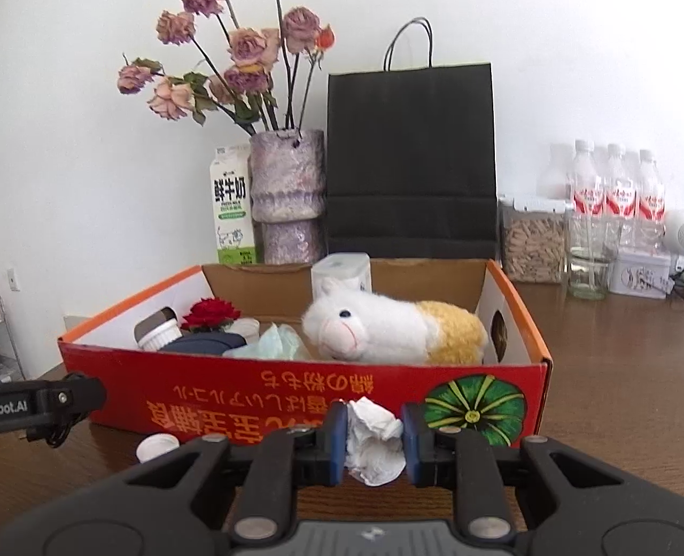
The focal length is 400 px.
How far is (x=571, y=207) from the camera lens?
19.92 inches

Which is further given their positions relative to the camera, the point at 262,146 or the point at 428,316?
the point at 262,146

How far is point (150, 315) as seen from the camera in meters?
0.35

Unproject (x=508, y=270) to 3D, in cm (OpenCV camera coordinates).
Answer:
(24.8, -1.4, 56.0)

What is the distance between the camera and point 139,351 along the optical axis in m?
0.22

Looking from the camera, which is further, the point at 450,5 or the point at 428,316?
the point at 450,5

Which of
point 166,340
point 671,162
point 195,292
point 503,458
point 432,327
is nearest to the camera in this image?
point 503,458

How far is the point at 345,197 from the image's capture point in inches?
23.74

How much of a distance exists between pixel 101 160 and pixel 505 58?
96.2 centimetres

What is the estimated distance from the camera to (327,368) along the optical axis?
0.624 feet

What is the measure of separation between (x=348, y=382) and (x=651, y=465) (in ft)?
0.64

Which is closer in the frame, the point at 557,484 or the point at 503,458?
the point at 557,484

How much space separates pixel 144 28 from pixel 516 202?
0.93m

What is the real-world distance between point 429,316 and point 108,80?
3.417ft

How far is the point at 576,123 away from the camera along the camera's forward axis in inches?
21.93

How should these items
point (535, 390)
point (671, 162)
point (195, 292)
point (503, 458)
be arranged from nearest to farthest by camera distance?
point (503, 458) < point (535, 390) < point (195, 292) < point (671, 162)

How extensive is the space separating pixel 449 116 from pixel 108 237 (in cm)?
88.2

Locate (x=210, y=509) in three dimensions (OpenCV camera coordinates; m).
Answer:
(-0.028, 0.046, 0.068)

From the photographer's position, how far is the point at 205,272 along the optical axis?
455mm

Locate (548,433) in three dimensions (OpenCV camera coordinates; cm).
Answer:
(13.3, 9.9, 21.9)

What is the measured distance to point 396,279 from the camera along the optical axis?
40.7 centimetres

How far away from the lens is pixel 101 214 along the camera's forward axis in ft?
3.02

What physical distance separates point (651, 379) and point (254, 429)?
320 millimetres
